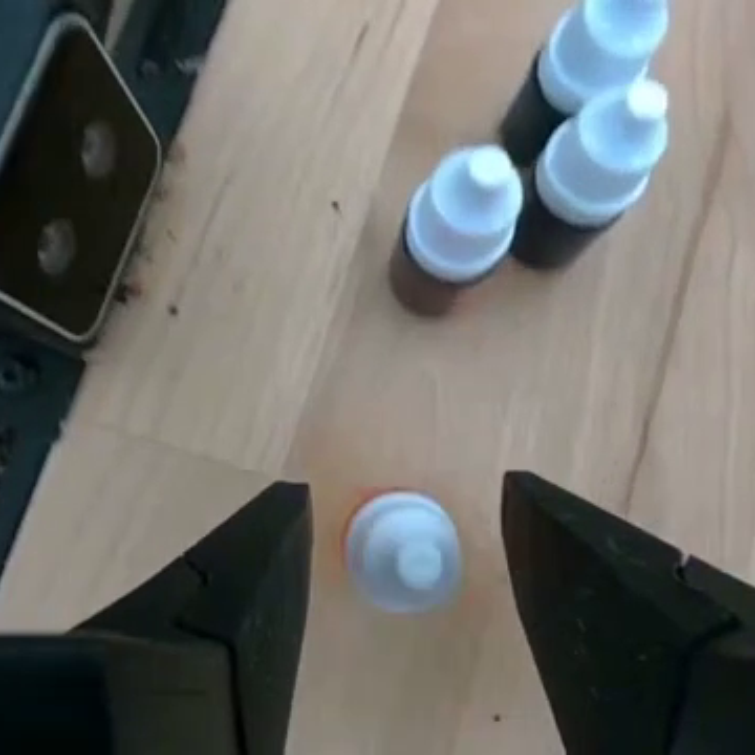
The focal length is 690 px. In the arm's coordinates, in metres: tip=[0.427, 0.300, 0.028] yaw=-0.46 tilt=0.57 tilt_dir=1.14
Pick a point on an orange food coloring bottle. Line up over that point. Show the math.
Orange food coloring bottle: pixel (399, 554)
Where the gripper would land: (409, 498)
Offset right in the image ≈ -0.003 m
Offset up in the image ≈ -0.008 m
Image right, in the arm's axes = (cos(yaw), sin(yaw)) = (cos(-0.46), sin(-0.46)) = (0.896, -0.444)
Image up, in the arm's axes = (-sin(yaw), cos(yaw)) = (0.444, 0.896)
Move = offset right · image right + offset up · image up = -0.003 · (0.896, -0.444) + (-0.008) · (0.444, 0.896) = (-0.006, -0.006) m
Goal = tip + move = (0.427, 0.300) + (-0.006, -0.006) = (0.421, 0.294) m
Distance to move = √((-0.006)² + (-0.006)²) = 0.008 m
Already lined up (within 0.02 m)? 0.008 < 0.02, so yes
